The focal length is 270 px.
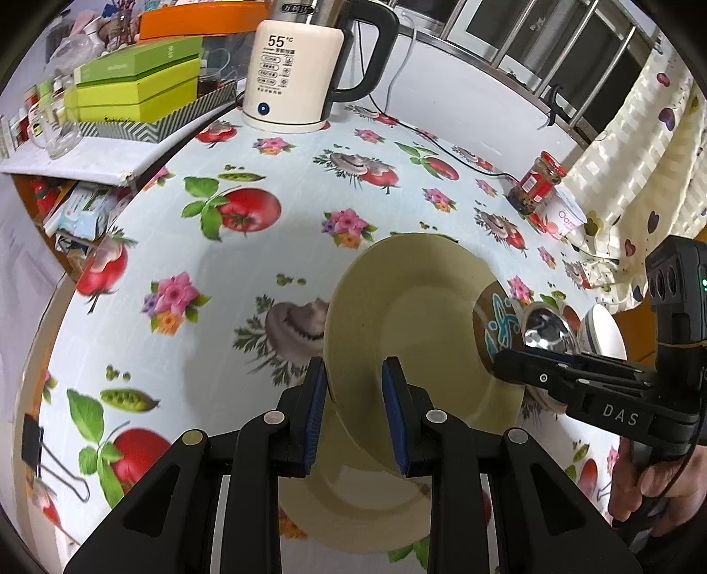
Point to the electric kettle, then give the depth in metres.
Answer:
(301, 75), 0.273 metres

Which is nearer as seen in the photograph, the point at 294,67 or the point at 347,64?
the point at 294,67

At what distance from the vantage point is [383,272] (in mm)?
146

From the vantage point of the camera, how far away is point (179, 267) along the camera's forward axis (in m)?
0.199

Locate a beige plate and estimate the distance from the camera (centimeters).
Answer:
(411,327), 14.7 centimeters

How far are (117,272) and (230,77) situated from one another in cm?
51.0

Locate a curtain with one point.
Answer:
(641, 146)

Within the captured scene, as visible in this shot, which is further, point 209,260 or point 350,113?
point 350,113

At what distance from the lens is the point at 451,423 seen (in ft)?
0.238

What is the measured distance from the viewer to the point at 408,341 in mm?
143

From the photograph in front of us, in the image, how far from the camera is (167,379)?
155mm

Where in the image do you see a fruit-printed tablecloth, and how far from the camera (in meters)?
(230, 247), 0.223 meters

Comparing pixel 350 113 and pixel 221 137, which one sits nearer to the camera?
pixel 221 137

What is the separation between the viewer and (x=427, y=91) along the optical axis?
0.504 metres

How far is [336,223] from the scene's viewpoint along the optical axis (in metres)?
0.274

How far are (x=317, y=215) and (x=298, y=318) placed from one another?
4.66 inches

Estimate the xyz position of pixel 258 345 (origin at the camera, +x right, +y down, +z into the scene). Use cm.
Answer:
(-6.9, 3.6, 19.1)

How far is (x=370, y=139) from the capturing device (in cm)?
40.8

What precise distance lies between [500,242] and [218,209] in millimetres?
380

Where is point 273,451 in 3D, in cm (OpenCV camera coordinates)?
(-2.2, 4.4, 6.6)

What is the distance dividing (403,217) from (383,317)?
0.672 feet
